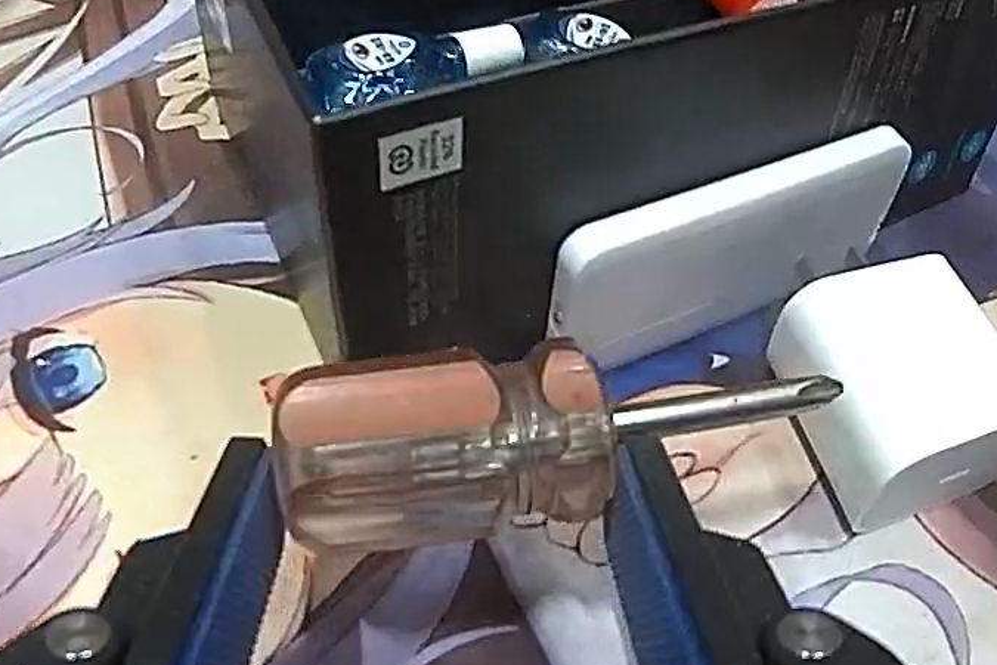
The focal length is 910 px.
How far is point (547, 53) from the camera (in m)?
0.230
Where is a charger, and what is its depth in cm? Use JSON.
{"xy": [906, 413], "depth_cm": 14.0}
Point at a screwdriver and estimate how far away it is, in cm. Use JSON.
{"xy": [455, 449], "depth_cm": 11.3}
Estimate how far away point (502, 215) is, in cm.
14.5
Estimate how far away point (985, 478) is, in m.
0.150
